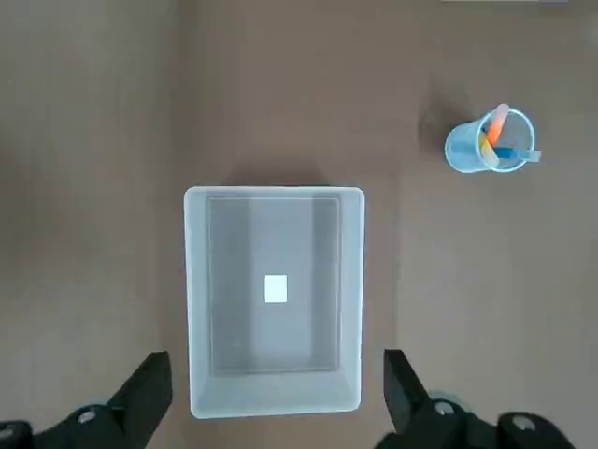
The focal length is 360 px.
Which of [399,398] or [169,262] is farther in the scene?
[169,262]

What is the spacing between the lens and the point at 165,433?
0.597 m

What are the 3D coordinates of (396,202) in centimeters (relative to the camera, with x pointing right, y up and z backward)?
(16.0, 3.9, -60.1)

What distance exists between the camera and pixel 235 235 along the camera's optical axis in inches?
22.91

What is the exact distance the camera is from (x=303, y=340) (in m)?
0.607

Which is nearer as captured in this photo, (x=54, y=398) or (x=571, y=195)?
(x=54, y=398)

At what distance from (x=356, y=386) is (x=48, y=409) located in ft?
1.617

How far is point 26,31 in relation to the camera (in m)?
0.530

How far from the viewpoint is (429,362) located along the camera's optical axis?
62.9cm

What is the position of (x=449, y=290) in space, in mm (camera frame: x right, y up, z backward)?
(258, -111, -622)

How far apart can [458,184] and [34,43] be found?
0.694 metres

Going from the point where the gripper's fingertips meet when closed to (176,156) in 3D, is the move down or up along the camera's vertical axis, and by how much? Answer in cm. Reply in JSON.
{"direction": "up", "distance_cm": 16.3}

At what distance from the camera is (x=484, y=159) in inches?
20.64

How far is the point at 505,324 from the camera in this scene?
637 millimetres

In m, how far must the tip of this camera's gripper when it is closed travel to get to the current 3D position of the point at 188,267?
0.354

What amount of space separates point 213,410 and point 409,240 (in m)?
0.400

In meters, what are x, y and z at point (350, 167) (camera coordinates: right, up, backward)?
(0.082, 0.095, -0.590)

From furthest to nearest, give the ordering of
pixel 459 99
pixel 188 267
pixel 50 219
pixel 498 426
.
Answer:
pixel 459 99 → pixel 50 219 → pixel 188 267 → pixel 498 426

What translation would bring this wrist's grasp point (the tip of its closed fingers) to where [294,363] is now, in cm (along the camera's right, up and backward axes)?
(-0.1, -17.7, -45.3)

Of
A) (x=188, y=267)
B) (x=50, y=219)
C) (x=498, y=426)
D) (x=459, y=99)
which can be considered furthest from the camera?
(x=459, y=99)

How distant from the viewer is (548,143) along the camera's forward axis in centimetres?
61.7

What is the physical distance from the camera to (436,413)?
0.094 m

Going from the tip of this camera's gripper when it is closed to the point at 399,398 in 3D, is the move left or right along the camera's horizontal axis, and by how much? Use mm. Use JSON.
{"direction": "right", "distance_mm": 40}

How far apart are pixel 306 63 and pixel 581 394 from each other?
766 mm

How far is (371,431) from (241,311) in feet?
1.031

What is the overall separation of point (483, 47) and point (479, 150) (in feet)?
0.666

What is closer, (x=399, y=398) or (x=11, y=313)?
(x=399, y=398)
